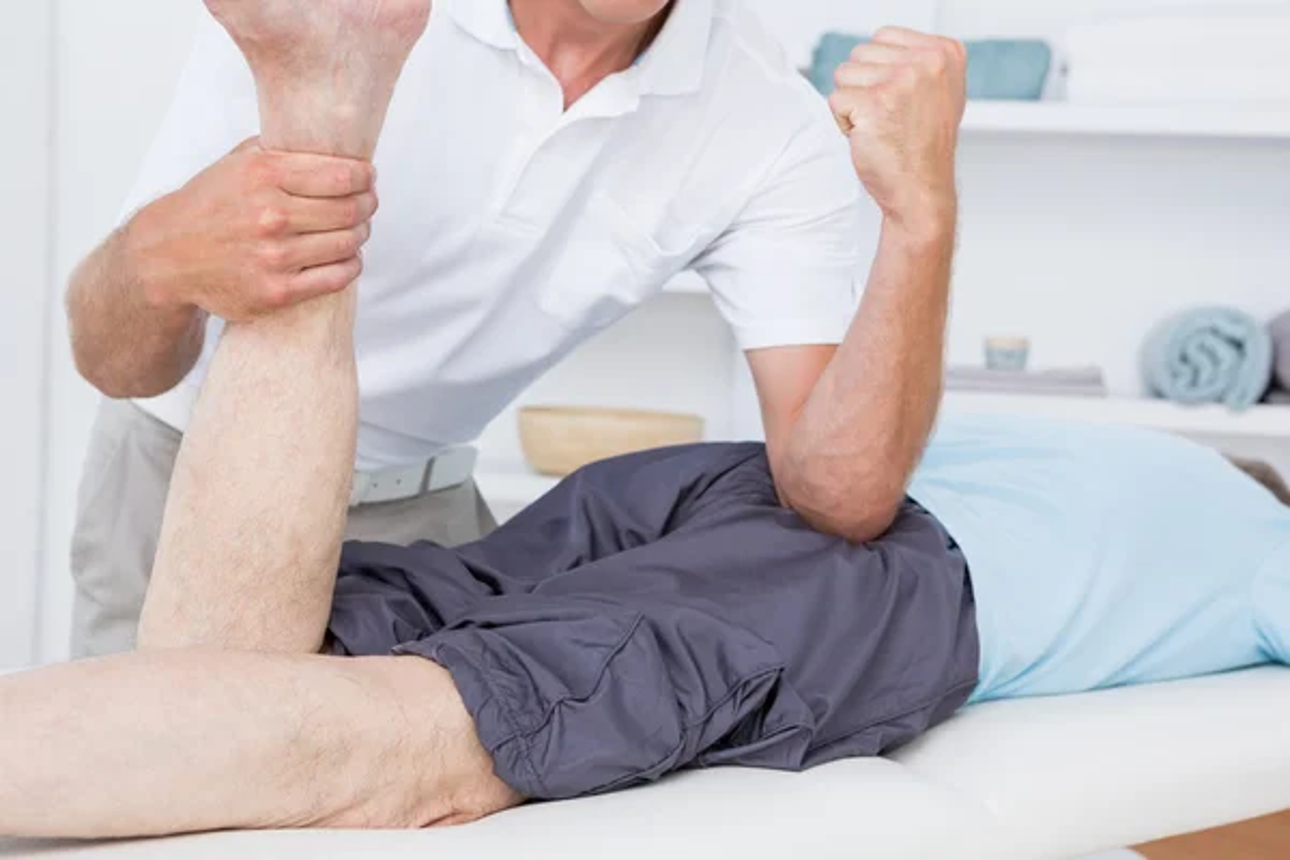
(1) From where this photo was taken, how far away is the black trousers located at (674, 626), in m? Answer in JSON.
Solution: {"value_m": 1.868}
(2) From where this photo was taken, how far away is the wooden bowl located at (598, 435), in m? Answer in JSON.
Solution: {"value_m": 3.174}
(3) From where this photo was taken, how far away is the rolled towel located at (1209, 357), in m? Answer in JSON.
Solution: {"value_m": 3.115}
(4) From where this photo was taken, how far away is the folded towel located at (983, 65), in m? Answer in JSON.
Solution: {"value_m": 3.174}
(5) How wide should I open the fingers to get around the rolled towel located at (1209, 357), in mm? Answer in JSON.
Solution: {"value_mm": 166}
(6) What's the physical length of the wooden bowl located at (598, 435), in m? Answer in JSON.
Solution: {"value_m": 0.239}
